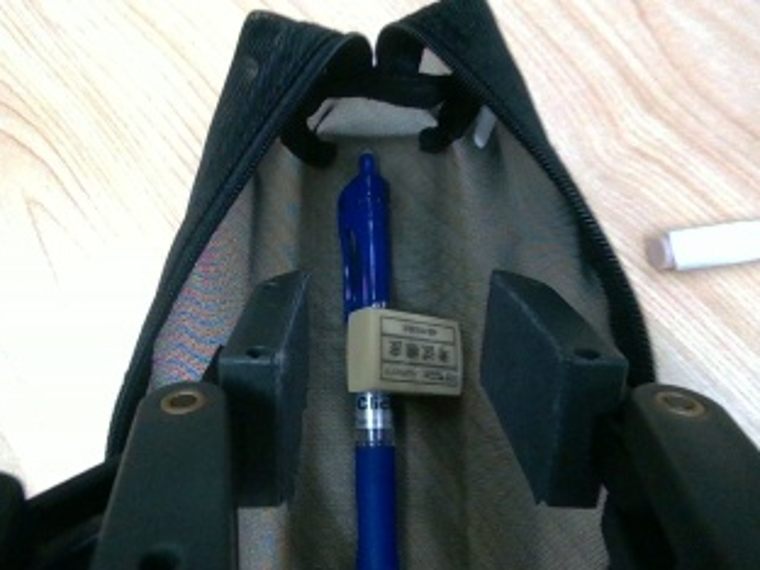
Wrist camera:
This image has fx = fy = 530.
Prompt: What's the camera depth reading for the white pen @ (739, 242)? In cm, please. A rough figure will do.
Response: 16 cm

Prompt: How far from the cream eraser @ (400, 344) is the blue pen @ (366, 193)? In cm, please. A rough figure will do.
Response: 5 cm

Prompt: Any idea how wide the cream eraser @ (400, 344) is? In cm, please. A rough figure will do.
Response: 2 cm

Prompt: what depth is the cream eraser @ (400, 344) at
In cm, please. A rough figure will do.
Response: 15 cm

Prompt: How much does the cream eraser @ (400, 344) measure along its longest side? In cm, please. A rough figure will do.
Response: 3 cm

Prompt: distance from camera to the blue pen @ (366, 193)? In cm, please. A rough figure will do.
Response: 17 cm

